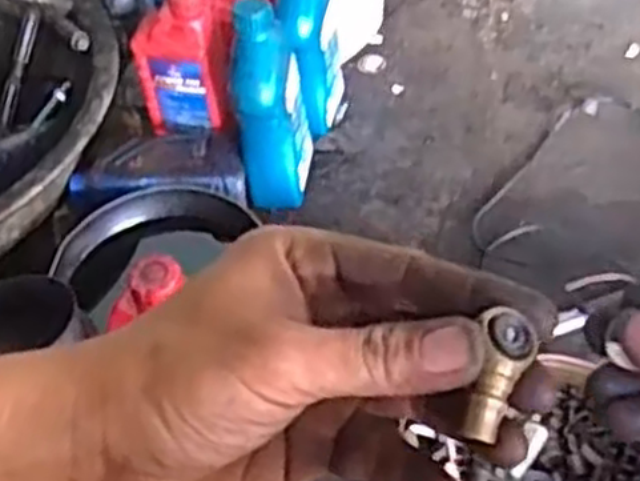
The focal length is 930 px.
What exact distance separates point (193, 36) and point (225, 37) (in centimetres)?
7.2

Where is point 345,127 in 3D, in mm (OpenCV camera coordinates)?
(31, -142, 1155)

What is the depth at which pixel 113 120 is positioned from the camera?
1.237m

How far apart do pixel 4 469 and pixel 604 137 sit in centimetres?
92.5

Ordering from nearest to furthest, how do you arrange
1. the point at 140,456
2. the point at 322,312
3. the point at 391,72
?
the point at 140,456 → the point at 322,312 → the point at 391,72

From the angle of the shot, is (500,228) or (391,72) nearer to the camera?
(500,228)

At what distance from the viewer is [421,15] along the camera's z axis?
1.290m

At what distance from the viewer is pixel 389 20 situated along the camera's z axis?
1.293 metres

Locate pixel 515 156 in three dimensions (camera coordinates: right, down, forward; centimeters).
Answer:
(22.6, -9.9, 108.8)

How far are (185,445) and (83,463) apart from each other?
1.40 inches

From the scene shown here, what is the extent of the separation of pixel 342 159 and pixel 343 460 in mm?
814

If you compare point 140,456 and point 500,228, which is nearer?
point 140,456

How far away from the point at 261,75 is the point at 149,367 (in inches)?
28.36

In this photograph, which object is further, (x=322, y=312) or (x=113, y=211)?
(x=113, y=211)

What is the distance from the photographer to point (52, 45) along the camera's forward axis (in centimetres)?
123.9

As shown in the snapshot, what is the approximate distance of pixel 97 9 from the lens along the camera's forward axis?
3.618 ft

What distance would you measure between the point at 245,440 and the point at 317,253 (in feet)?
0.223

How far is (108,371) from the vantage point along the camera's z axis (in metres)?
0.295

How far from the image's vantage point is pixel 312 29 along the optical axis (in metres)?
1.067

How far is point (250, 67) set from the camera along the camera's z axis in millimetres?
973

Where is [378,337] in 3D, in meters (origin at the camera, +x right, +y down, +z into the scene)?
(0.018, 0.030, 0.294)

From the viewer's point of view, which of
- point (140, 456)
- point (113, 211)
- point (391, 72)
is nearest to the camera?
point (140, 456)

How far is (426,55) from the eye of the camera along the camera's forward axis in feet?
4.055
